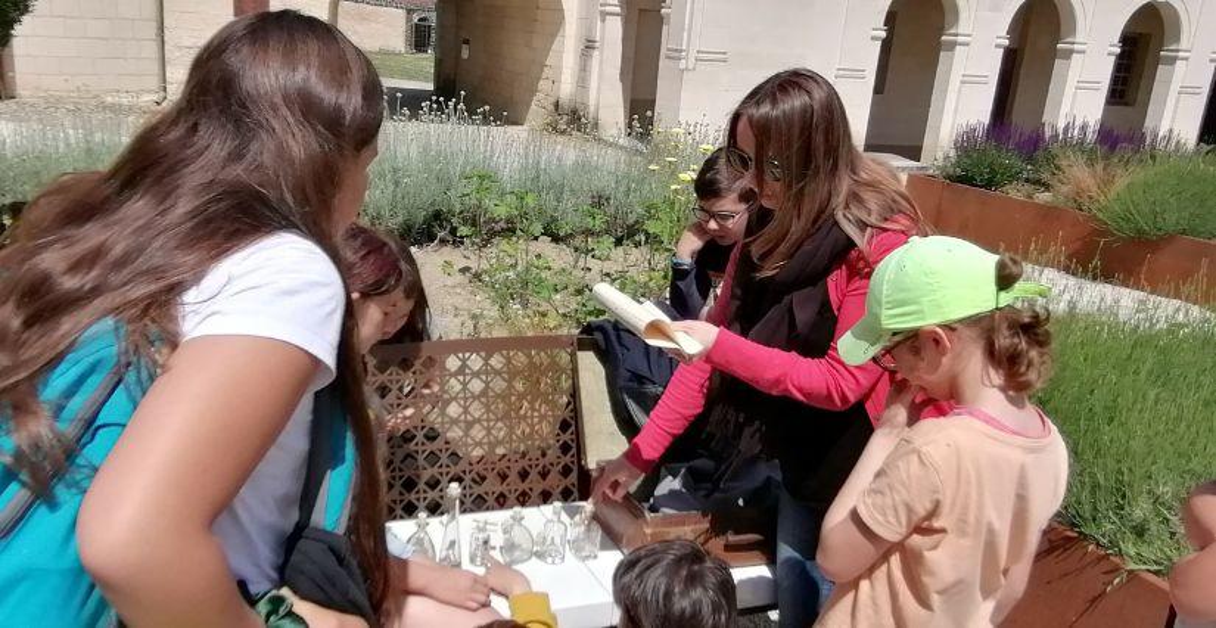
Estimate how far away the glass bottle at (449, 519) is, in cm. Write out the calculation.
Edges: (450, 481), (450, 566)
True span: about 22.3 cm
Span in pixels = 566 - 481 = 85 px
Focal length: about 940 px
Depth = focal length * true span / span in pixels = 940 * 22.3 / 85 = 246.6 cm
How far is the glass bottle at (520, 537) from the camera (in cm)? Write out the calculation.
Edges: (517, 508), (517, 565)
True span: about 15.0 cm
Span in pixels = 565 - 508 = 57 px
Depth = focal length * true span / span in pixels = 940 * 15.0 / 57 = 247.4 cm
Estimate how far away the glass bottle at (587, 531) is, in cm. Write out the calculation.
Edges: (586, 502), (586, 561)
True span: about 15.8 cm
Span in pixels = 561 - 502 = 59 px
Depth = focal length * true span / span in pixels = 940 * 15.8 / 59 = 251.7 cm
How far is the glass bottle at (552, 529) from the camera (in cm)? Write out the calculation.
Edges: (559, 501), (549, 564)
True span: about 16.8 cm
Span in pixels = sqrt((559 - 549)^2 + (564 - 501)^2) = 64 px
Depth = focal length * true span / span in pixels = 940 * 16.8 / 64 = 246.8 cm
